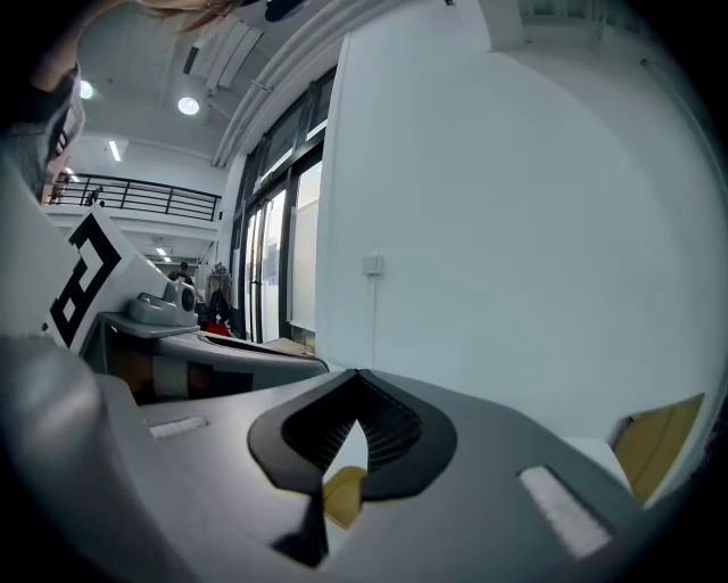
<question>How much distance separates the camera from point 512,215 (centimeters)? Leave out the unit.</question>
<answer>41.3</answer>
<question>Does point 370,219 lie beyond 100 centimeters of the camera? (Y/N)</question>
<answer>N</answer>
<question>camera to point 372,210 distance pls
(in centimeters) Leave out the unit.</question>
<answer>72.4</answer>
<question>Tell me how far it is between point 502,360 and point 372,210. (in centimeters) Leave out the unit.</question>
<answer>75.1</answer>
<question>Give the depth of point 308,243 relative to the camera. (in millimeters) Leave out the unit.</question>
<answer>1559</answer>
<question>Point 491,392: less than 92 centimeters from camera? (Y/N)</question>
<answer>Y</answer>
